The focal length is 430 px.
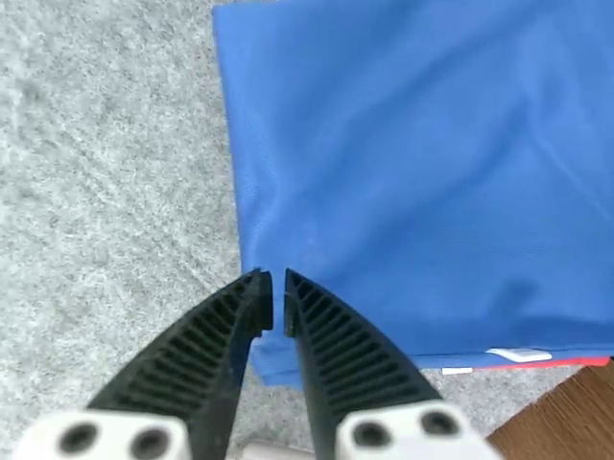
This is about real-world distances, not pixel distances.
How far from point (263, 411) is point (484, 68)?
0.19m

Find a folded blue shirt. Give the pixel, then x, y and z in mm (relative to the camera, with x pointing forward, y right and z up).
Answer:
[413, 172], at (168, 43, 20)

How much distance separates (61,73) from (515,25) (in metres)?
0.18

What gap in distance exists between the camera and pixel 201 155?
0.20 m

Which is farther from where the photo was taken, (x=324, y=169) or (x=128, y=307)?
(x=128, y=307)

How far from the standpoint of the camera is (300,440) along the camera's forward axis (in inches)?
9.18

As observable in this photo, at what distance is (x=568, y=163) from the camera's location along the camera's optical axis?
0.539 feet

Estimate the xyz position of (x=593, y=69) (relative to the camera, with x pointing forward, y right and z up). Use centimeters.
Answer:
(15.3, 10.3, 5.5)

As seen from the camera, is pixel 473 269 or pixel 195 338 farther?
pixel 473 269

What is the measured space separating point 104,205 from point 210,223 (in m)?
0.05

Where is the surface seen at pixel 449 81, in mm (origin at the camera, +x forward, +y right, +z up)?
(160, 54, 52)

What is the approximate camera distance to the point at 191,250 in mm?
213

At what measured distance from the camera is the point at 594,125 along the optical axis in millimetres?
159

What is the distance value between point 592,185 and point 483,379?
118mm

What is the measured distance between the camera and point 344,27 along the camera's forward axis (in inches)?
6.29

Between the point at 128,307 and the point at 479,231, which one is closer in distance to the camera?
the point at 479,231

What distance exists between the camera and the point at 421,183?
169mm

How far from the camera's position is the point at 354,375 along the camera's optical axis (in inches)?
3.63
